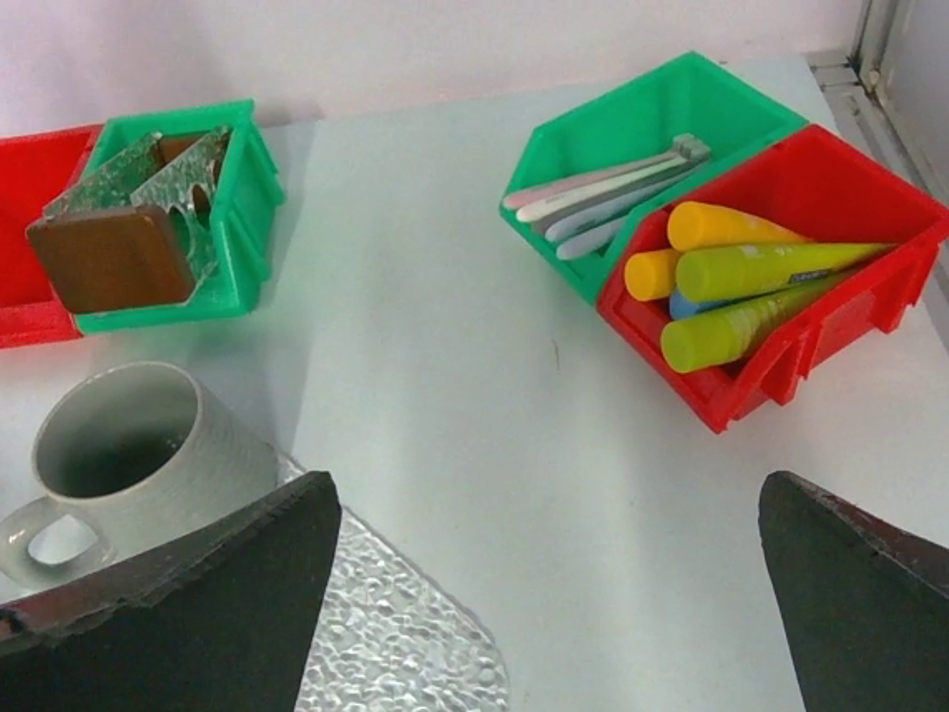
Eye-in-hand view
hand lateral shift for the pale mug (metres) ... left: 0.261
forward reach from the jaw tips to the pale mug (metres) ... 0.150
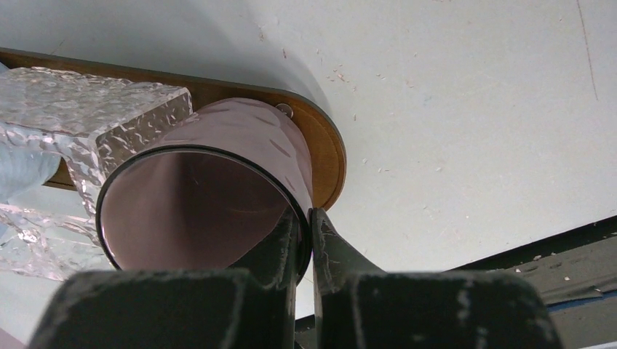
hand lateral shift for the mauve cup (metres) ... left: 0.065
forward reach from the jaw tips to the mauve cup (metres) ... 0.025
